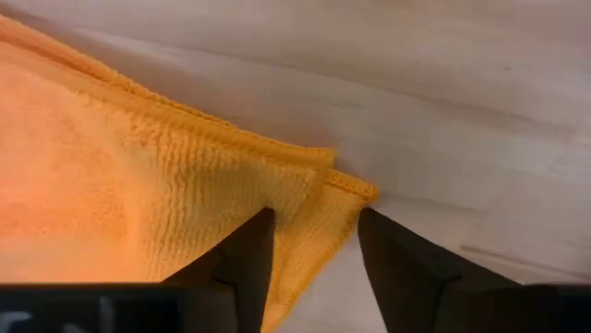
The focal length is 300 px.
Operator: Looking at this photo, what's the depth of pixel 27,263? Give it in centimeters. Leave out the unit.
Robot: 13.6
Operator: Depth-wise, which is further back, pixel 172,80 or pixel 435,267?
Robot: pixel 172,80
Operator: What's farther from the viewpoint: pixel 332,209 or pixel 467,94?
Robot: pixel 332,209
Operator: Estimate the distance that separates pixel 27,263 and pixel 172,80. Give it in centimeters. Leave out the unit.
Robot: 11.7
Operator: 5 centimeters — is pixel 220,117 closer than that to the camera?
Robot: No.
Operator: Pixel 416,59 is how far from the camera? Give it in centimeters. Leave out the unit.
Robot: 8.4
